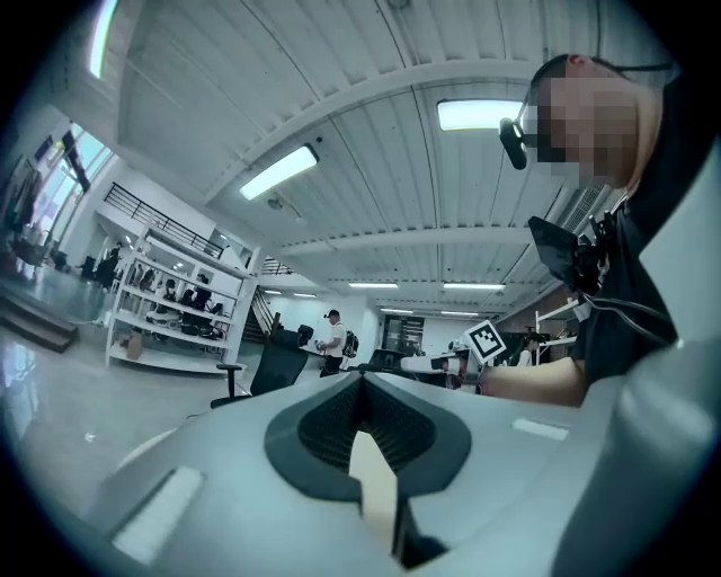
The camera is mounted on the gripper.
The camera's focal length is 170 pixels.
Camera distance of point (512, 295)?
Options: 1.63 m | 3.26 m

3.26 m

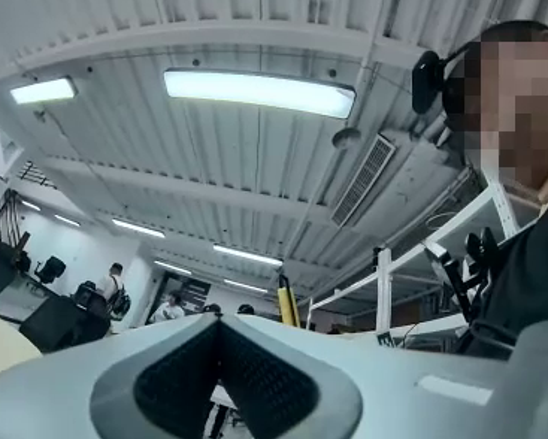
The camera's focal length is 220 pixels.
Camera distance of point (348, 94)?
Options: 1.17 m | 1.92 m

1.17 m

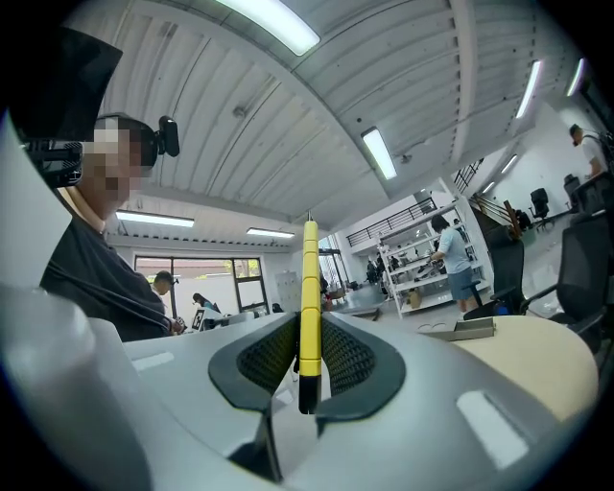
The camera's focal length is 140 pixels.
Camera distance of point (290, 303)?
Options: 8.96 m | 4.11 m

4.11 m

